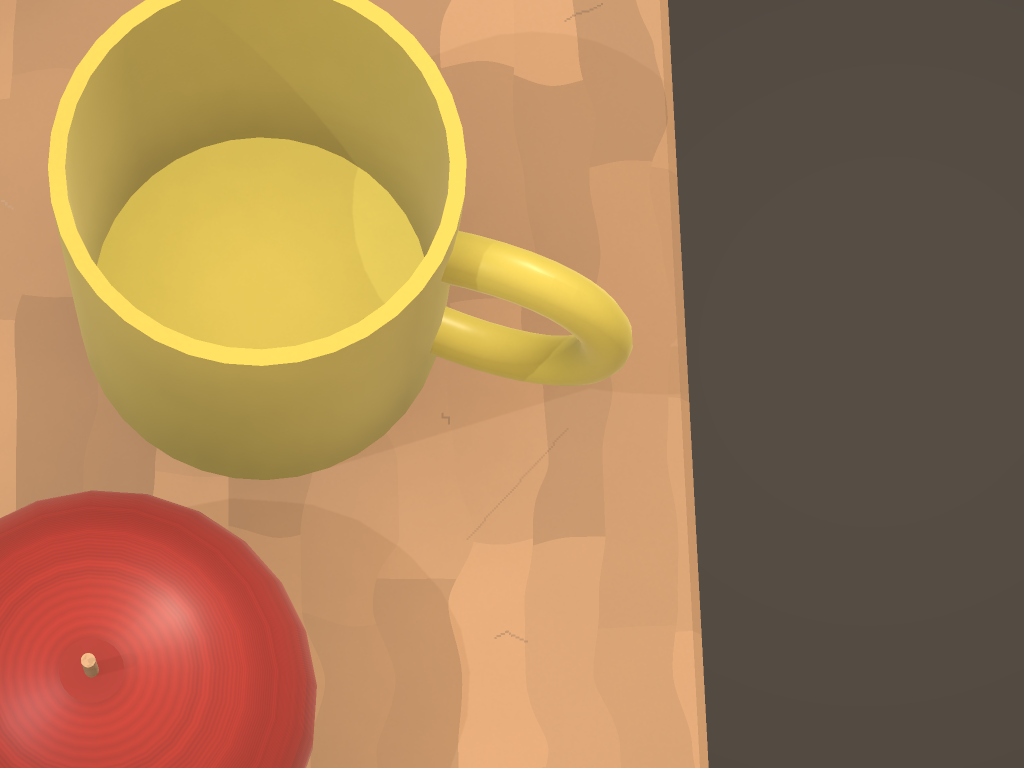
distance from camera to the mug at (x=287, y=235)?
66.7cm
distance from camera to the point at (x=416, y=710)?
64.7cm
distance from camera to the point at (x=981, y=556)?
137.5cm
distance from camera to the point at (x=939, y=408)?
139.0cm
distance from camera to the point at (x=87, y=529)?
58.7cm
